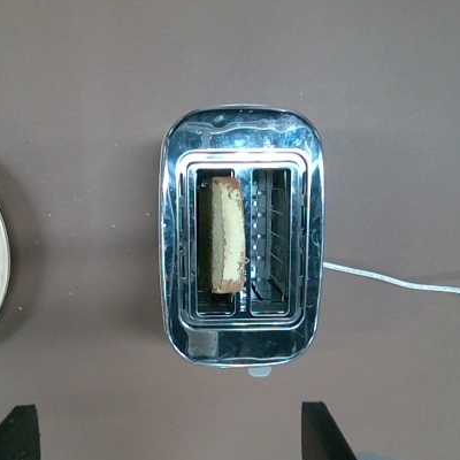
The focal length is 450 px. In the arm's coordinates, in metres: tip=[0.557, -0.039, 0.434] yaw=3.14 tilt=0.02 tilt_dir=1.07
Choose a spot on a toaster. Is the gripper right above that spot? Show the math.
Toaster: pixel (244, 345)
Spot straight below the gripper: (188, 276)
Offset right in the picture ≈ 0.053 m
Offset up in the picture ≈ -0.068 m
Picture right, in the arm's axes = (cos(yaw), sin(yaw)) = (cos(3.14), sin(3.14)) = (-1.000, 0.002)
Picture up, in the arm's axes = (-sin(yaw), cos(yaw)) = (-0.002, -1.000)
Move = offset right × picture right + offset up × picture up = 0.053 × (-1.000, 0.002) + (-0.068) × (-0.002, -1.000) = (-0.053, 0.068) m
Goal = tip + move = (0.557, -0.039) + (-0.053, 0.068) = (0.504, 0.029) m
Length of the move = √((-0.053)² + 0.068²) = 0.086 m
Lined up (within 0.02 m)? 0.086 ≥ 0.02, so no
